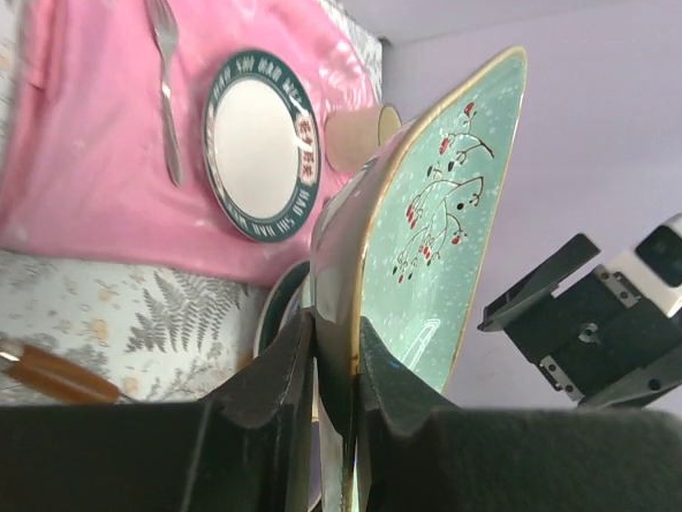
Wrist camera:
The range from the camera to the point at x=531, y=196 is 0.740 metres.
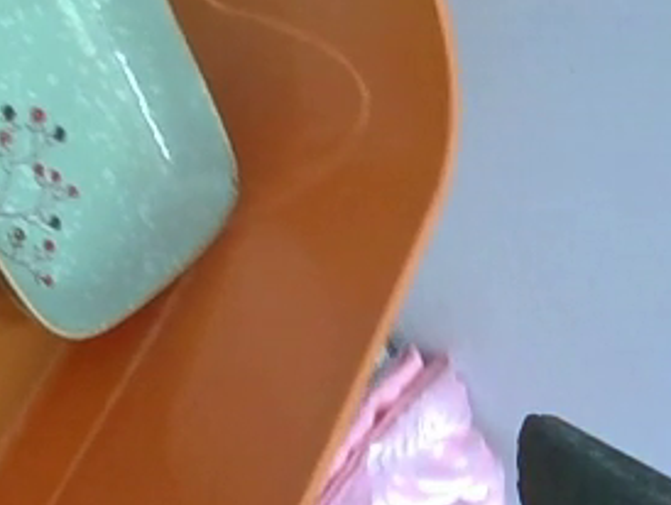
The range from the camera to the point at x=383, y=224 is 0.397 metres.
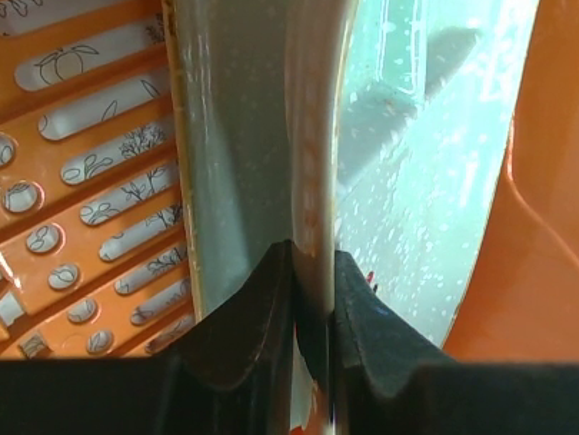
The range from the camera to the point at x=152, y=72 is 0.183 metres.
